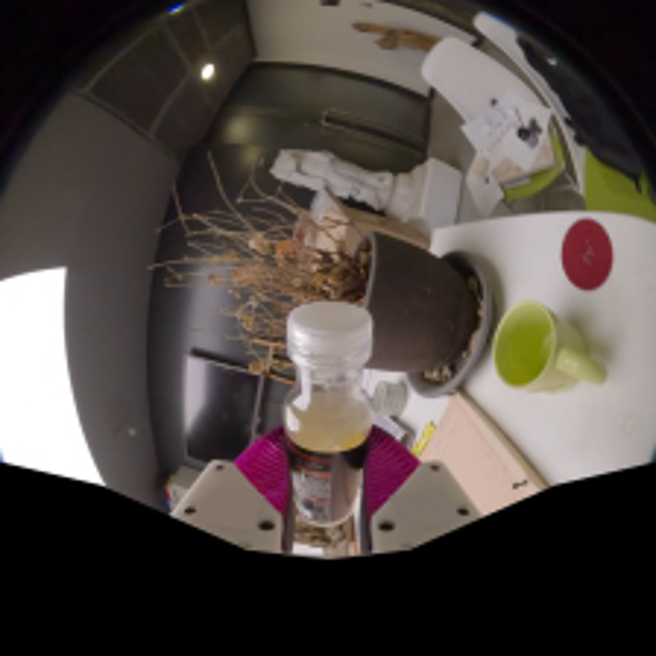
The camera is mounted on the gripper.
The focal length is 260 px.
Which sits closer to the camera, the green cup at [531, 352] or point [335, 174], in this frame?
The green cup at [531, 352] sits closer.
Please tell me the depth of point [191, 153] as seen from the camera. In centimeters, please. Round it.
Roughly 205 cm.
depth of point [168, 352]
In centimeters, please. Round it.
It's roughly 249 cm from the lens.
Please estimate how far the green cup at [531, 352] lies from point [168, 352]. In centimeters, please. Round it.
I'd say 308 cm.
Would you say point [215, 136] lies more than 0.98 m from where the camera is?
yes
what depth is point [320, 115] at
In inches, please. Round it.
Approximately 88 in.
